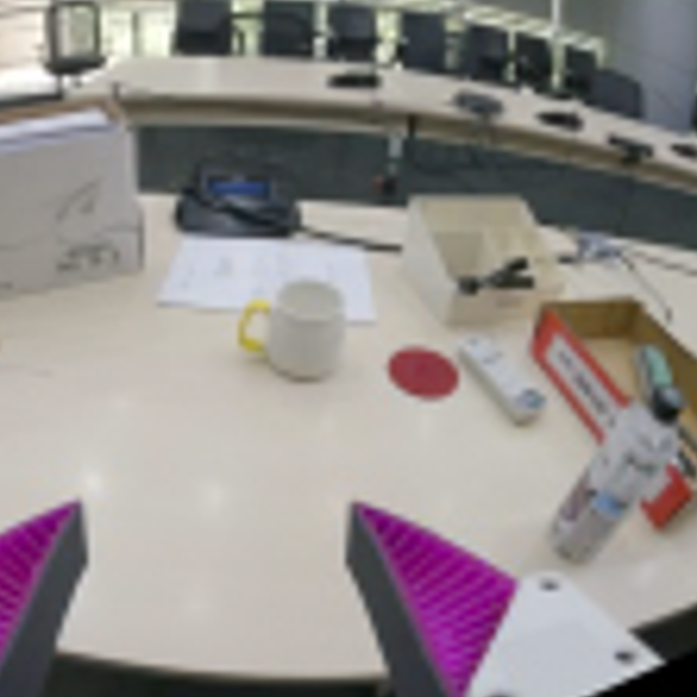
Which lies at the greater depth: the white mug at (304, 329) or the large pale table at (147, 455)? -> the white mug
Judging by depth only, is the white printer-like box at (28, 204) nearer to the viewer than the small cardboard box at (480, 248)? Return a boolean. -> true
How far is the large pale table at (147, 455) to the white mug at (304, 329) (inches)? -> 8.3 in
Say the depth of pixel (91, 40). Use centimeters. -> 388.9 cm
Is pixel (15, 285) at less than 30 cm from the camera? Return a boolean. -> false
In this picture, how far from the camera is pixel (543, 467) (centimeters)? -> 57.5 cm
